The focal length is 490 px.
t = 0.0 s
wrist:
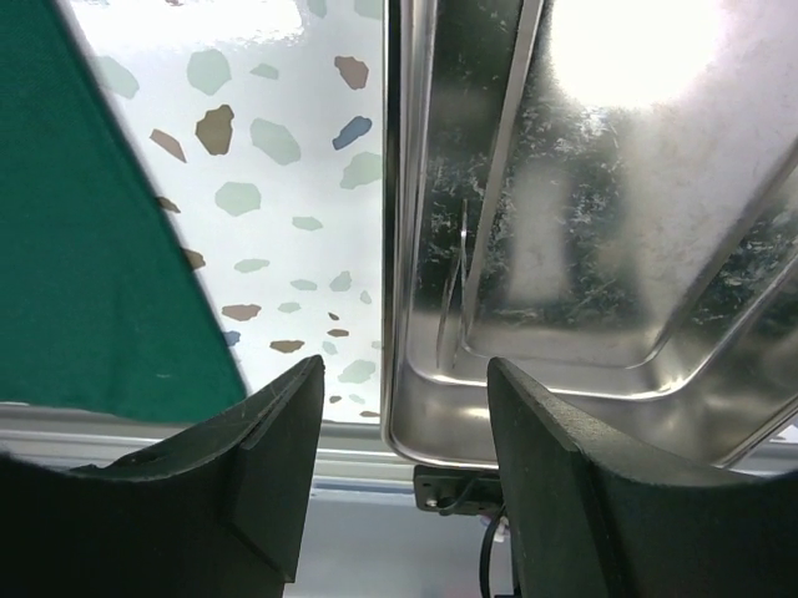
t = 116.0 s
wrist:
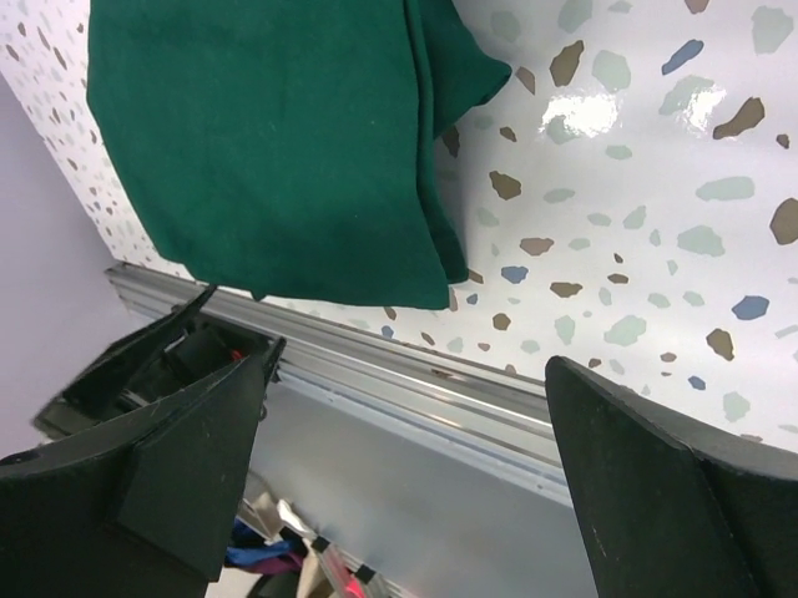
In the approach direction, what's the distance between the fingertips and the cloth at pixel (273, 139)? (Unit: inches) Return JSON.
{"answer_in": 5.8}

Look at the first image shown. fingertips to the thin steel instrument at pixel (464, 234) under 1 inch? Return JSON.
{"answer": false}

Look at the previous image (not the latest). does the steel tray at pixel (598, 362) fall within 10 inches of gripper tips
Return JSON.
{"answer": true}

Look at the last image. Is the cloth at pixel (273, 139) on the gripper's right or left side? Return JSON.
{"answer": "left"}

